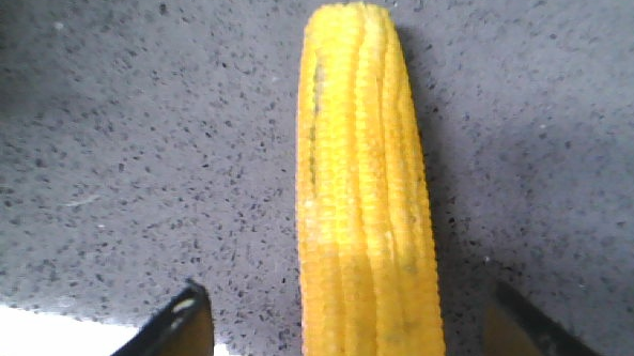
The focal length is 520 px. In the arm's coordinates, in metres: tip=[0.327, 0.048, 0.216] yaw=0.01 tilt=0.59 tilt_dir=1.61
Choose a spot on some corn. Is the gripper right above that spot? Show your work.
Corn: at (371, 320)
Going straight down, the gripper lands at: (352, 313)
Offset right in the picture ≈ 0.006 m
Offset up in the picture ≈ -0.002 m
Picture right, in the arm's axes = (cos(yaw), sin(yaw)) = (cos(0.01), sin(0.01)) = (1.000, 0.010)
Picture up, in the arm's axes = (-sin(yaw), cos(yaw)) = (-0.010, 1.000)
Move = offset right * picture right + offset up * picture up = 0.006 * (1.000, 0.010) + (-0.002) * (-0.010, 1.000) = (0.006, -0.002) m
Goal = tip + move = (0.327, 0.048) + (0.006, -0.002) = (0.333, 0.046) m
Distance to move = sqrt(0.006^2 + (-0.002)^2) = 0.006 m
Lined up (within 0.02 m)? 0.006 < 0.02, so yes
